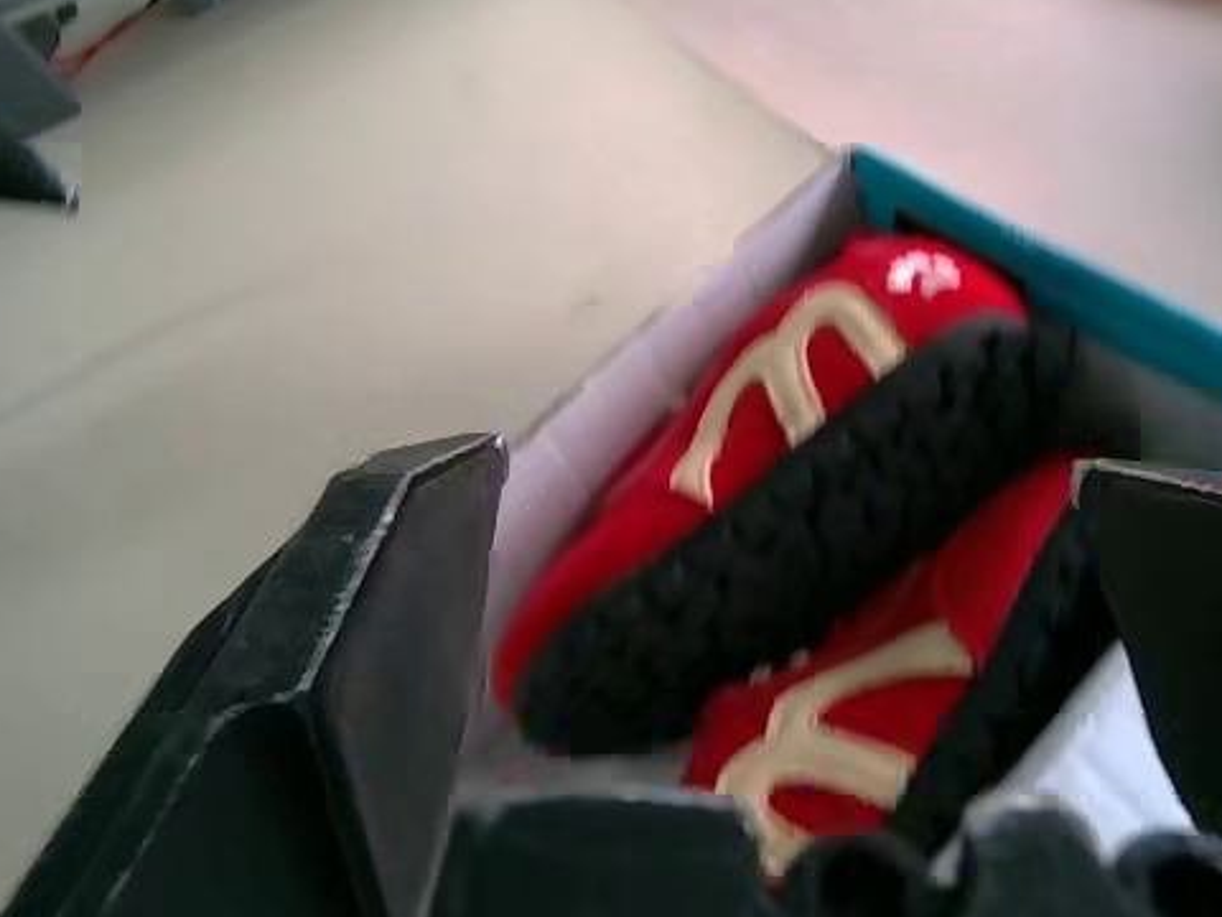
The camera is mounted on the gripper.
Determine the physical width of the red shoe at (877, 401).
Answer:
~0.066 meters
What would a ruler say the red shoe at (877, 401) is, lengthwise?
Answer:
~0.156 meters
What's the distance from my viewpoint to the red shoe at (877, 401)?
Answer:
~0.228 meters
